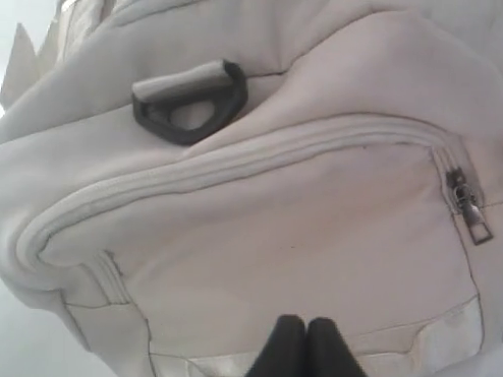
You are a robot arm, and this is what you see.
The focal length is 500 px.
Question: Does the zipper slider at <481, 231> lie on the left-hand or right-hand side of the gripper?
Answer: Right

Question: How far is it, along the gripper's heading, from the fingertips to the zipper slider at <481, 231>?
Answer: 4.6in

